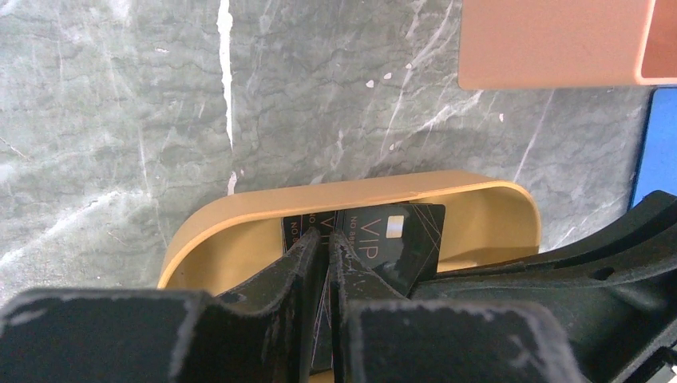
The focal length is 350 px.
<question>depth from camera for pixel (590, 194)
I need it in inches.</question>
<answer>Around 10.4 in.</answer>
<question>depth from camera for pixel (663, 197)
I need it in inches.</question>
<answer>Around 5.8 in.</answer>
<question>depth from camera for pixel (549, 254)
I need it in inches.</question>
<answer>Around 6.4 in.</answer>
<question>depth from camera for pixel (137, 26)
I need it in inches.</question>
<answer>Around 5.2 in.</answer>
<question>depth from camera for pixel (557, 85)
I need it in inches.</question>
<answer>Around 5.5 in.</answer>
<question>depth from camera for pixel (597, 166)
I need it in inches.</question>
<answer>Around 10.2 in.</answer>
